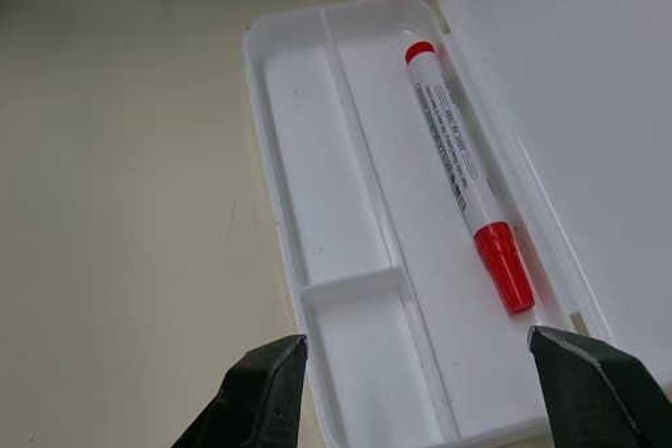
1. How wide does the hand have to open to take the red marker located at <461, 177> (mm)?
13 mm.
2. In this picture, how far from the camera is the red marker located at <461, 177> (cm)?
19.4 cm.
